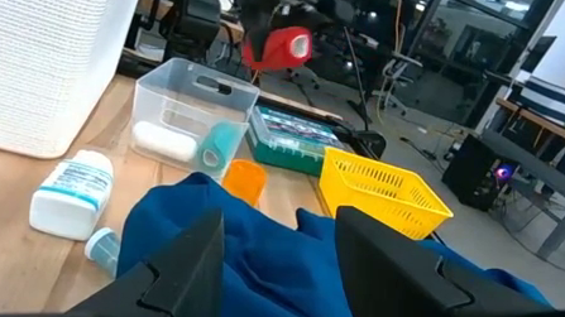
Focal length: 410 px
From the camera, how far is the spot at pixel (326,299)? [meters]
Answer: Roughly 0.21 metres
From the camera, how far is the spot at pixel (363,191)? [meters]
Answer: Roughly 0.49 metres
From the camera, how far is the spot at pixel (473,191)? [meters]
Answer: Roughly 3.27 metres
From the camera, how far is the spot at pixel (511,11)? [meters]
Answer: Roughly 4.90 metres
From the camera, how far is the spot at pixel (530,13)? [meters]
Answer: Roughly 4.88 metres
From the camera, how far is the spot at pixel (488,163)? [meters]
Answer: Roughly 3.24 metres
